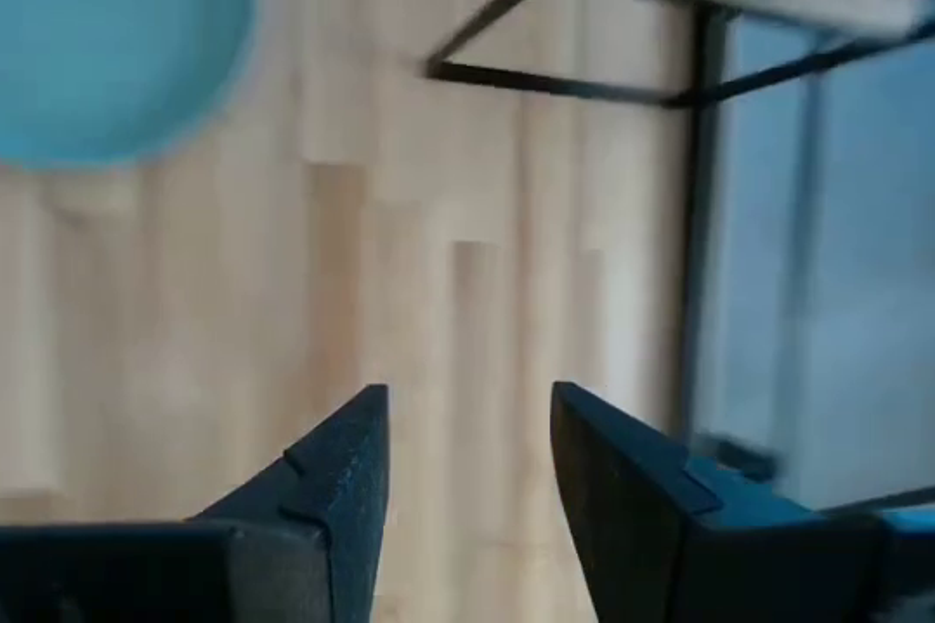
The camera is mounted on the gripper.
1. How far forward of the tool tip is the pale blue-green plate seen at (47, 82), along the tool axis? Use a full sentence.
Ignoring sideways offset, the pale blue-green plate seen at (47, 82) is ahead of the fingertips along the gripper's pointing direction by 19.6 cm.
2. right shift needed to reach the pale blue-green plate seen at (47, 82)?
no
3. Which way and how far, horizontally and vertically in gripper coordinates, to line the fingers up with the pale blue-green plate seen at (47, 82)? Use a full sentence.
Aligning the claw with the pale blue-green plate seen at (47, 82) in the end effector's frame takes 19.2 cm left and 6.5 cm up.
